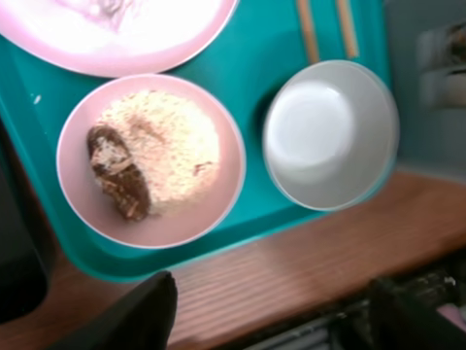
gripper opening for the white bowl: 11.5 cm.
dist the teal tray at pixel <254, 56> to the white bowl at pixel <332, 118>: 8.9 cm.
